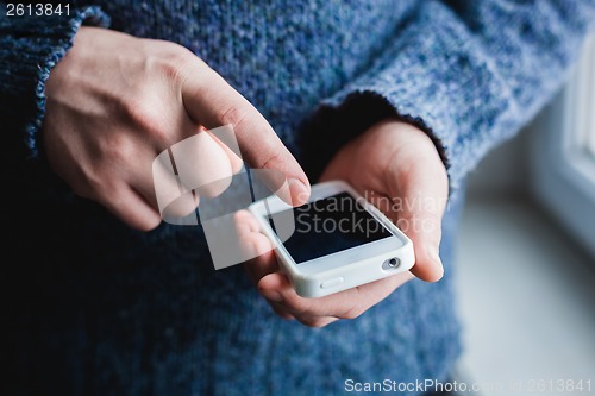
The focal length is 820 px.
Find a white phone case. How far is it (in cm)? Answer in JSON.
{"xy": [340, 261], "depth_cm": 41.1}
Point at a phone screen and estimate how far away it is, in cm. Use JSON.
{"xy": [331, 227], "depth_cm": 45.5}
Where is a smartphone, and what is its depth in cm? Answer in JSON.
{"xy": [332, 240], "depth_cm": 43.9}
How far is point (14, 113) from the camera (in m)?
0.434
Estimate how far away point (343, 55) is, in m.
0.484
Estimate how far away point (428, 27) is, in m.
0.500
